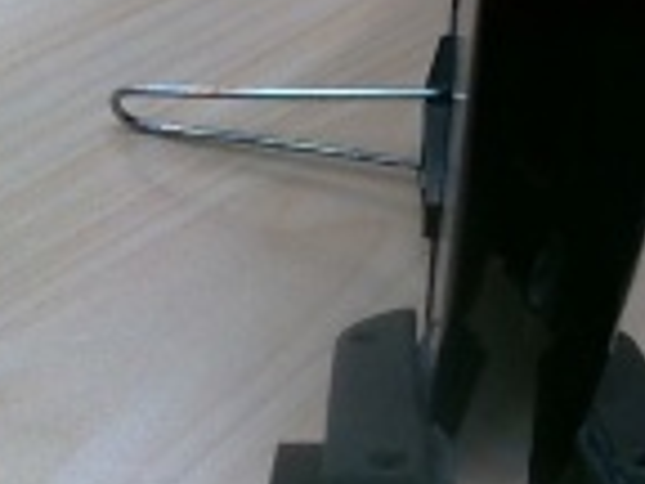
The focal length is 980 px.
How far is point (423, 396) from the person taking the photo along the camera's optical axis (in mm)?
88

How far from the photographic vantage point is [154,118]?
224 mm

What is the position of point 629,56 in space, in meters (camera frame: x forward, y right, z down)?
(0.061, 0.019, -0.011)

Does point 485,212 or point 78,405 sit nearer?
point 485,212

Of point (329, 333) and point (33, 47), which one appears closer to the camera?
point (329, 333)

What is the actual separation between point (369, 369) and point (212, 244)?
0.118 metres

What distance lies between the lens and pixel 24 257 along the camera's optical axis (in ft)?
0.661

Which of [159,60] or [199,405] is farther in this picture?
[159,60]

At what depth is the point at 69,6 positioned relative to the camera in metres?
0.237

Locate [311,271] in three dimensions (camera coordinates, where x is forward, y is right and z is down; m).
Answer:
(0.209, -0.002, 0.007)

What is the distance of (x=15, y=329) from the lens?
193mm

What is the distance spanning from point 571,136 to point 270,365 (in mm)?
139

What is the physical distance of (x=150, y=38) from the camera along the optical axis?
23.6cm

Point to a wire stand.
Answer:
(257, 132)

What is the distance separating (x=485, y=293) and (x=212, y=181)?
150mm

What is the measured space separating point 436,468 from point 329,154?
0.481 ft

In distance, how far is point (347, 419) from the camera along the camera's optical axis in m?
0.086

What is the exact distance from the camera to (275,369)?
0.645 feet
